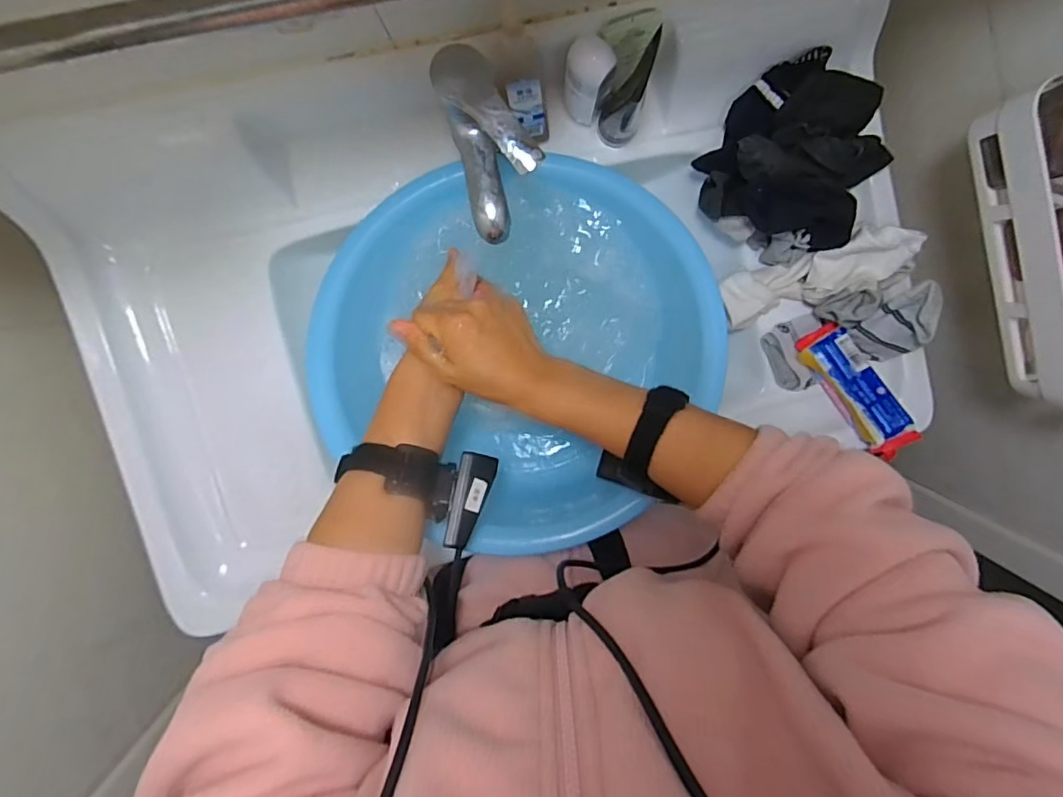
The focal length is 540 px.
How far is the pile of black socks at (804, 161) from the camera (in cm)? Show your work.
Edges: (830, 48), (712, 221)
Real span ≈ 20.3 cm
Span in the image = sqrt((830 - 712)^2 + (221 - 48)^2) = 209 px
Distance from the camera = focal length * real span / span in the image = 540 * 20.3 / 209 = 52.4 cm
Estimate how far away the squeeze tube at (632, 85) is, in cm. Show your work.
Edges: (632, 12), (624, 145)
Real span ≈ 12.5 cm
Span in the image = sqrt((632 - 624)^2 + (145 - 12)^2) = 133 px
Distance from the camera = focal length * real span / span in the image = 540 * 12.5 / 133 = 50.8 cm
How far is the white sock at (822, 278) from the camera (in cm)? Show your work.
Edges: (726, 309), (926, 236)
Real span ≈ 21.7 cm
Span in the image = sqrt((926 - 726)^2 + (309 - 236)^2) = 213 px
Distance from the camera = focal length * real span / span in the image = 540 * 21.7 / 213 = 55.0 cm
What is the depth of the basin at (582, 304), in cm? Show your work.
Edges: (306, 349), (728, 349)
Real span ≈ 40.7 cm
Span in the image = 728 - 306 = 422 px
Distance from the camera = focal length * real span / span in the image = 540 * 40.7 / 422 = 52.1 cm
